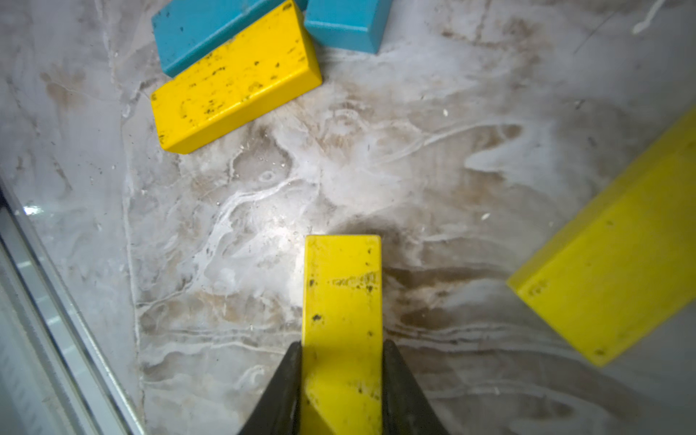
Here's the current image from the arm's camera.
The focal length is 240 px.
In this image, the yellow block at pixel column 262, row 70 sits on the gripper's left.
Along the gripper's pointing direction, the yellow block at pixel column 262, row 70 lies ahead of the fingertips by 5.7 cm.
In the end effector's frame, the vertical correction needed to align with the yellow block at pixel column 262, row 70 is 9.3 cm up.
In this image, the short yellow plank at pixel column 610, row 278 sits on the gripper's right.
